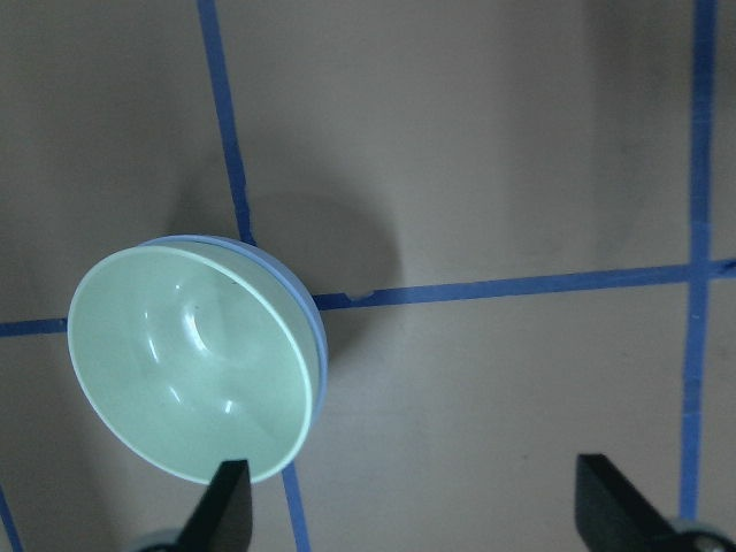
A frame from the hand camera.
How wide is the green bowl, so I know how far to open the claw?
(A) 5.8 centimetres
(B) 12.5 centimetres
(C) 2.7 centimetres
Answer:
B
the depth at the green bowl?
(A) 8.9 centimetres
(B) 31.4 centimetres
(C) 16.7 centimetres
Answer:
B
